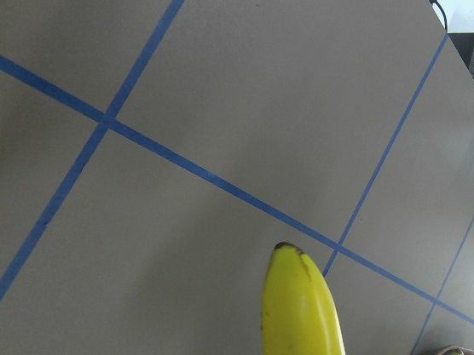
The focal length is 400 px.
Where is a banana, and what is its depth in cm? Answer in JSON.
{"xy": [300, 323], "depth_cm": 17.1}
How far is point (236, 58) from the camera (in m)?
0.427
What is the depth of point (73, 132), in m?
0.344
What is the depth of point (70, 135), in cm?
34.3
